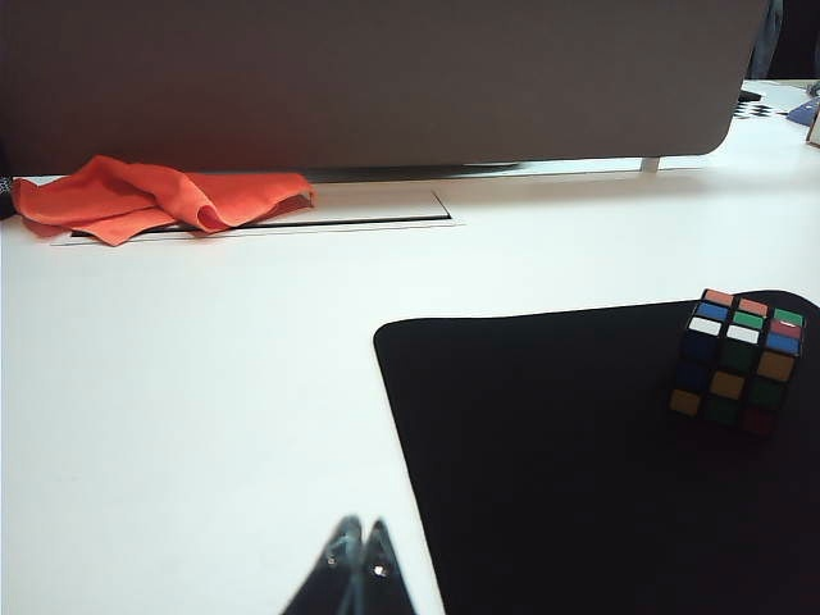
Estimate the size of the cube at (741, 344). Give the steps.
True size ≈ 7.6 cm
Opposite edges: (720, 422), (753, 301)
Size in the image = √((753 − 720)² + (422 − 301)²) = 125 px
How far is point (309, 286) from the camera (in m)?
0.489
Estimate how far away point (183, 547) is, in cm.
26.7
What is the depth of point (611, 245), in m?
0.582
